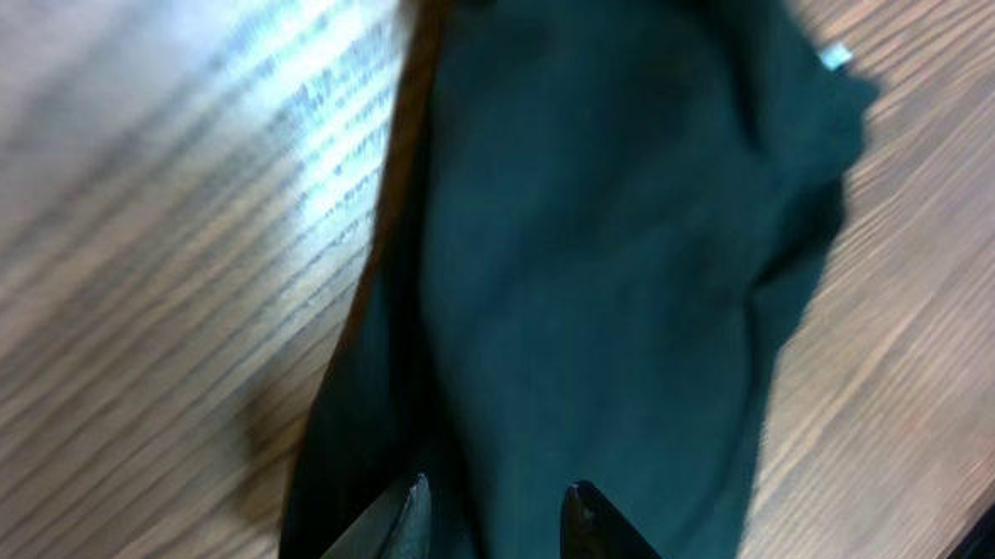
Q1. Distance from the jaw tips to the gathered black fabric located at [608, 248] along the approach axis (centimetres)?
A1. 12.2 centimetres

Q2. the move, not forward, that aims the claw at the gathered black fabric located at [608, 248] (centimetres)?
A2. Right by 4.1 centimetres, then up by 0.2 centimetres

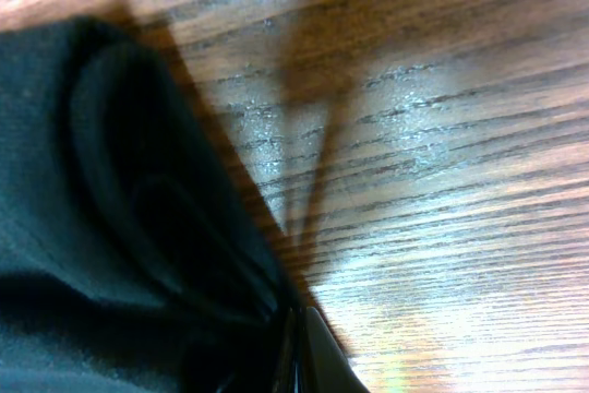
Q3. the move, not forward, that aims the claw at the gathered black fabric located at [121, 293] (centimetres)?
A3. Left by 3.8 centimetres, then up by 1.9 centimetres

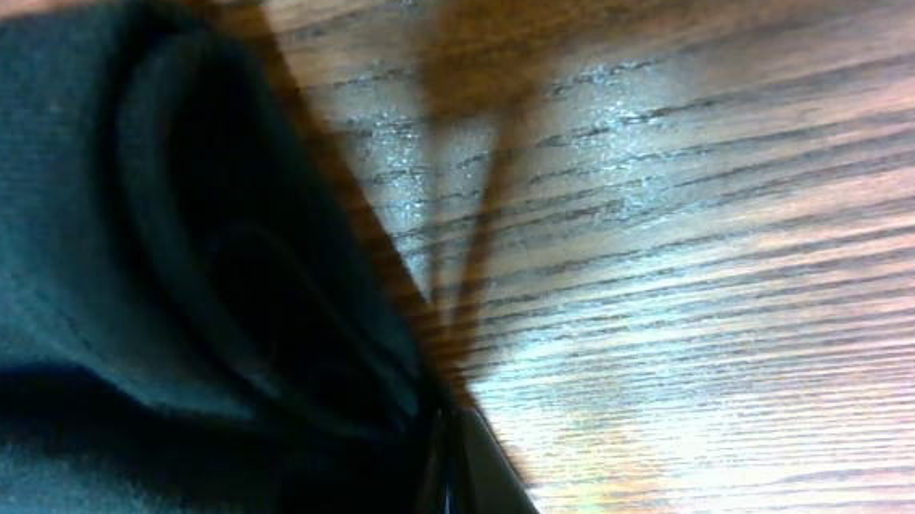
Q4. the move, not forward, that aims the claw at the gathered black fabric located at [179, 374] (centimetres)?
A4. Left by 3.5 centimetres, then up by 2.6 centimetres

